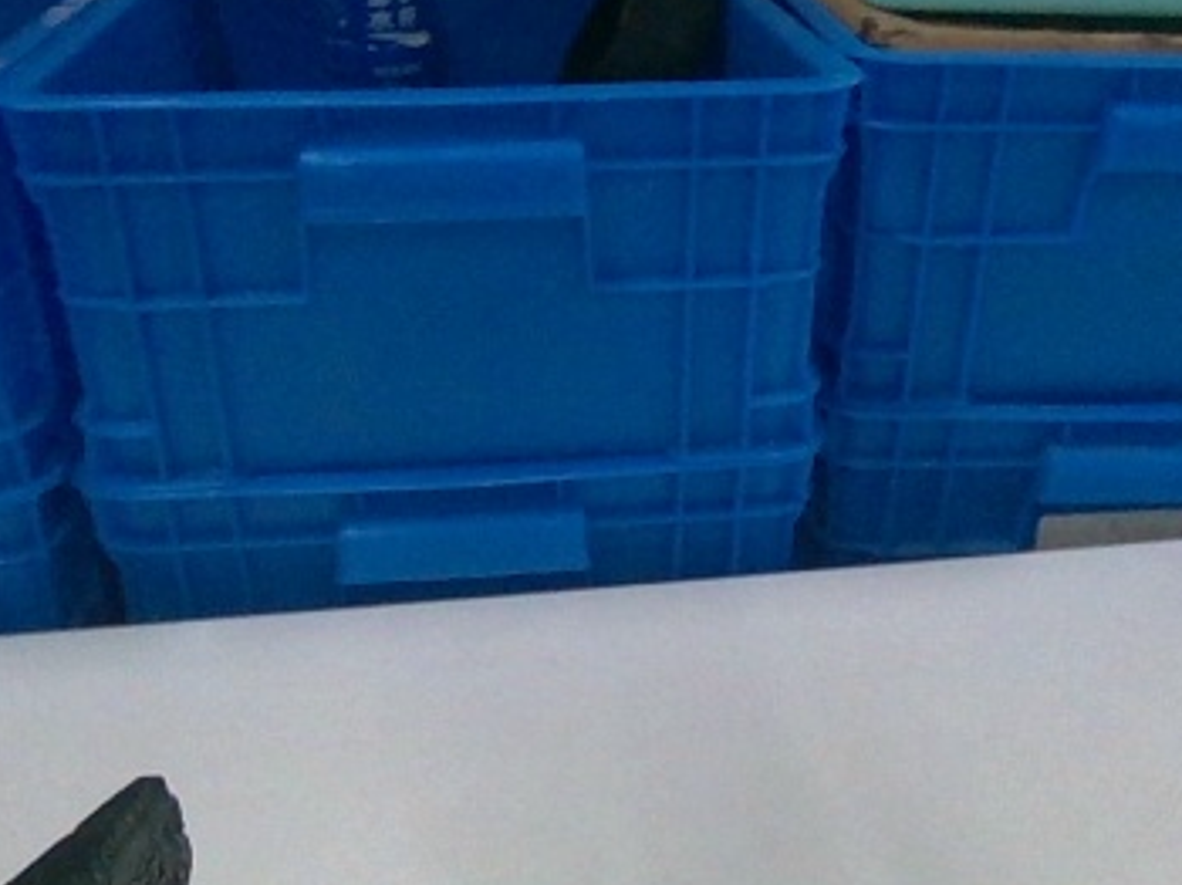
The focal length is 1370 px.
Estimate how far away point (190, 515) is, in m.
0.563
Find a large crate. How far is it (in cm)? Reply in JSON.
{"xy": [494, 268], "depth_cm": 52.3}
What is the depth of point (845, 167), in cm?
58.4
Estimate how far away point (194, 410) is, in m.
0.540
